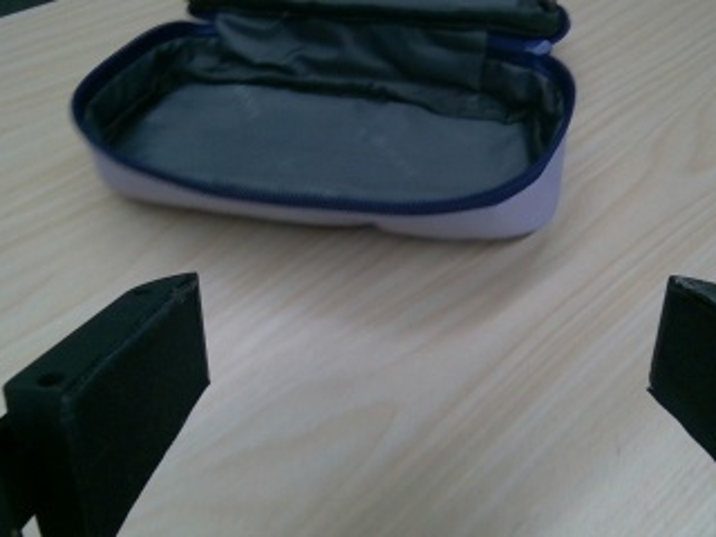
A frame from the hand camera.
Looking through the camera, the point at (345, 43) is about 0.272 m away.
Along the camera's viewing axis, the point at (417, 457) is 0.176 m out.
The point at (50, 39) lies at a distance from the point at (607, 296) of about 0.369 m.
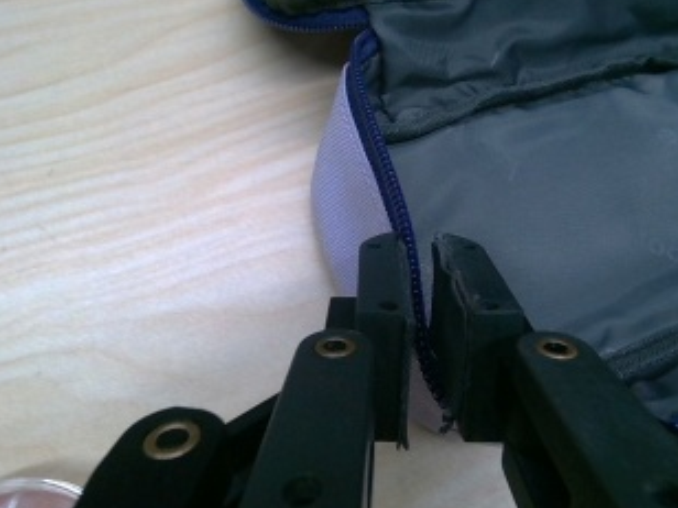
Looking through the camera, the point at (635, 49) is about 0.171 m away.
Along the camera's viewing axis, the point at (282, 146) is 0.161 m out.
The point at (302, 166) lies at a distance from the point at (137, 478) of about 0.116 m.
